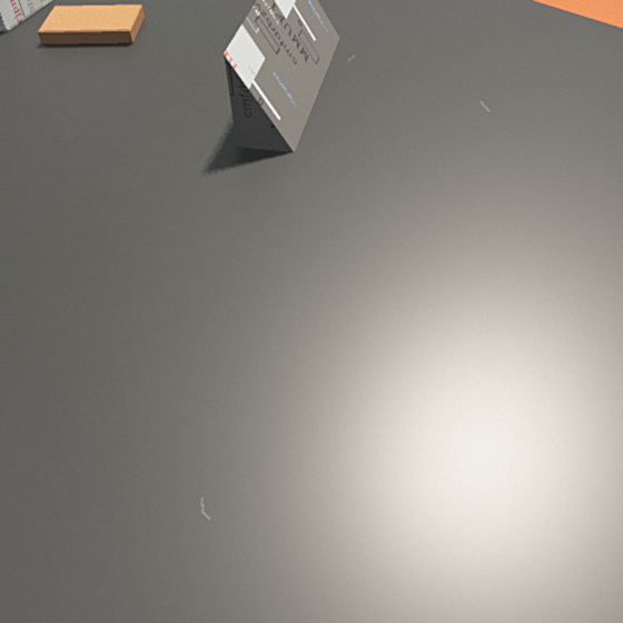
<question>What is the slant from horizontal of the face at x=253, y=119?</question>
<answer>90 deg.</answer>
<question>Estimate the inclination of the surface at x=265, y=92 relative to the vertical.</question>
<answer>32 deg.</answer>
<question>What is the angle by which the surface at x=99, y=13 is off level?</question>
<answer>0 deg.</answer>
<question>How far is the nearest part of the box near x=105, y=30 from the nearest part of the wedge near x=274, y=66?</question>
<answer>3.6 inches.</answer>
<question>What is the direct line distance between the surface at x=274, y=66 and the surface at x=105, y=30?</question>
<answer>5.2 inches.</answer>
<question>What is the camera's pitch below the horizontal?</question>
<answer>48 deg.</answer>
